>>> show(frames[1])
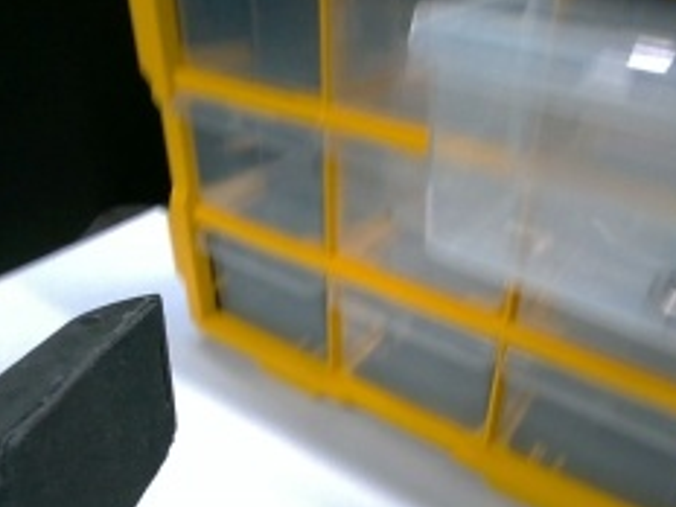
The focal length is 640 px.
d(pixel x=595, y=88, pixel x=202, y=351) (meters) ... 0.415
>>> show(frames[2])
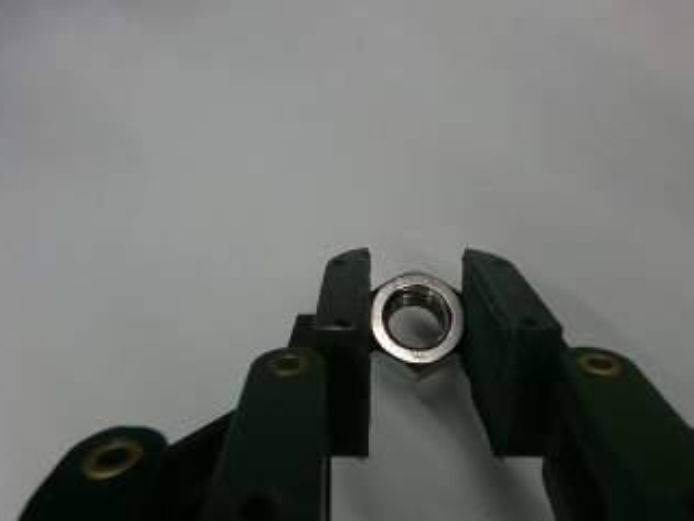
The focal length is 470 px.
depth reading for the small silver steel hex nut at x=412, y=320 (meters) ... 0.109
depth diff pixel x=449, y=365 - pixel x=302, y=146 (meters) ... -0.060
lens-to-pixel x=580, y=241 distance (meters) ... 0.122
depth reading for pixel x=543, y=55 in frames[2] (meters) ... 0.157
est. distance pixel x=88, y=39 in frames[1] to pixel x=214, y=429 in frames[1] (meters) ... 1.315
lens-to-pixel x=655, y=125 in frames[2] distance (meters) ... 0.136
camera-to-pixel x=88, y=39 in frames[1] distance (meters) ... 1.505
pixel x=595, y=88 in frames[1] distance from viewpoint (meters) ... 0.149
